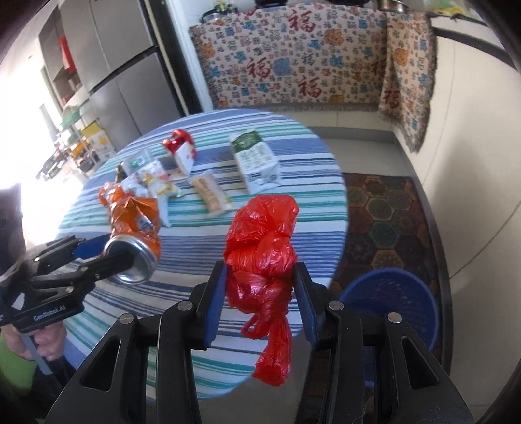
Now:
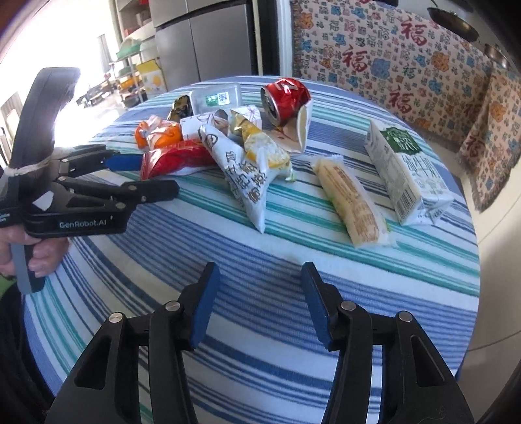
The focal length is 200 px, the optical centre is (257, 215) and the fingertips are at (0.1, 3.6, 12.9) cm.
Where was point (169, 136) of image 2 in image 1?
[118, 194]
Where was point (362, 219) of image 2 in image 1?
[209, 202]
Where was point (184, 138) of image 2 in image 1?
[125, 193]
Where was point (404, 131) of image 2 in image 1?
[252, 132]
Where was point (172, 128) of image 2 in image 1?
[118, 188]
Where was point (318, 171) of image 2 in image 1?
[193, 185]
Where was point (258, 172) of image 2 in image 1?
[153, 198]
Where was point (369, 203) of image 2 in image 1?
[216, 191]
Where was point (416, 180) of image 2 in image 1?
[245, 165]
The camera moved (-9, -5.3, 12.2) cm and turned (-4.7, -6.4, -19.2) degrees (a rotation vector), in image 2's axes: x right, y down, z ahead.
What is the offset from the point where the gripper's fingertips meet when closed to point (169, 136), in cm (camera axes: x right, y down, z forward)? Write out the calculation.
Same point in image 1: (118, 194)
Lens distortion: too large to triangulate
Estimated depth ≈ 16.3 cm
Right of the camera ≈ -8.1 cm
Down from the camera ≈ -7.3 cm
Offset = (right, down, depth) - fingertips = (-8.1, -7.3, 16.3) - (0.1, 3.6, 12.9) = (-8.2, -10.9, 3.4) cm
Would the fingertips close on that exact spot? no
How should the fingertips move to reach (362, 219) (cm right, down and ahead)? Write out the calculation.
Same point in image 1: (209, 202)
Lens distortion: too large to triangulate
Estimated depth ≈ 12.4 cm
Right of the camera ≈ 7.2 cm
Down from the camera ≈ 0.3 cm
Offset = (right, down, depth) - fingertips = (7.2, 0.3, 12.4) - (0.1, 3.6, 12.9) = (7.1, -3.3, -0.5) cm
Would the fingertips close on that exact spot? no
